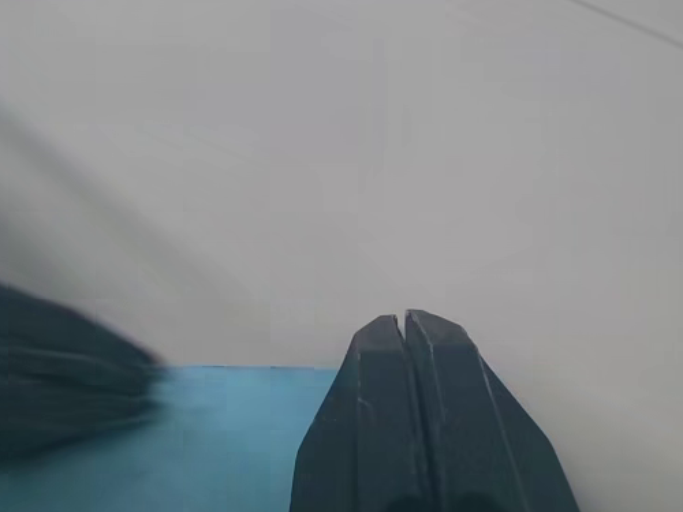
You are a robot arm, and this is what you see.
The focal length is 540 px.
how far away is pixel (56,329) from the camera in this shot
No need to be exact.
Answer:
81 mm
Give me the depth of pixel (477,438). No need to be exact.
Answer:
62 mm
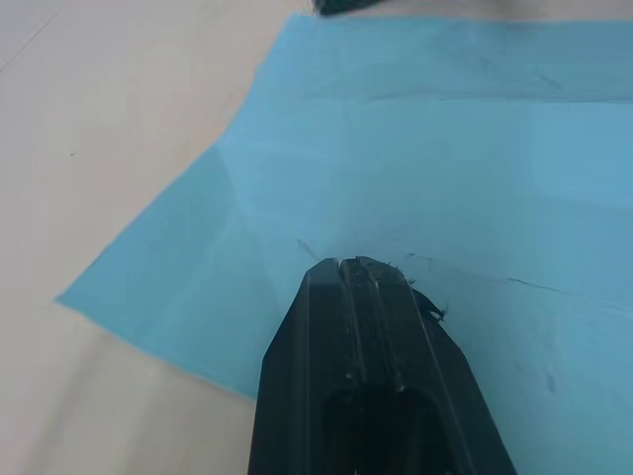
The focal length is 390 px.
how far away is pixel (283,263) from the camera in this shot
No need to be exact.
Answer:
103 mm
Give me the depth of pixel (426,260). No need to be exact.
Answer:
97 mm
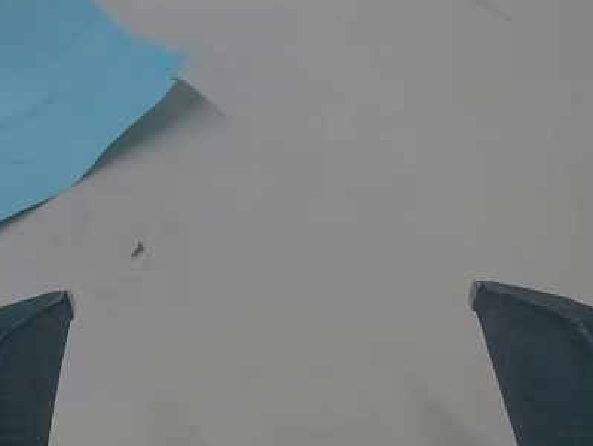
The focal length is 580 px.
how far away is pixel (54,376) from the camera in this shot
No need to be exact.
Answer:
89 mm
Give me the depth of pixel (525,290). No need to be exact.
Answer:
97 mm
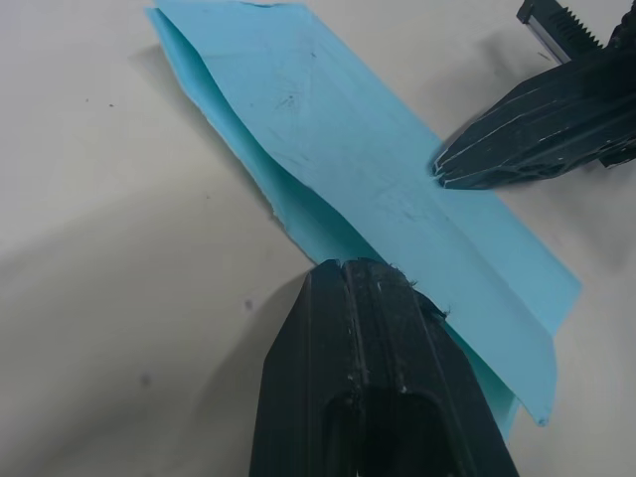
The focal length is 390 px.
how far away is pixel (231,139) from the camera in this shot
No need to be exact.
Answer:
100 mm
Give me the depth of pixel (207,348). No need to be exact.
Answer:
84 mm
